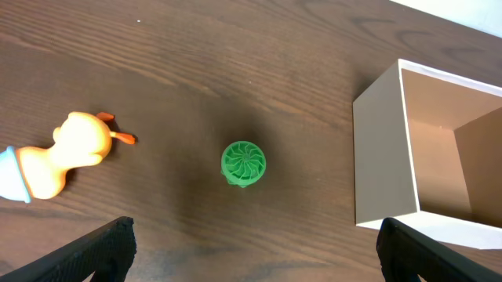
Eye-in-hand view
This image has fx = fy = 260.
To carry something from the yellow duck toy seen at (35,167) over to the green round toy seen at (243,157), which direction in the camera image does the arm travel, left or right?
right

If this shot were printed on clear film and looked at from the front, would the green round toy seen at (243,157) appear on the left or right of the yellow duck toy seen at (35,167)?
right

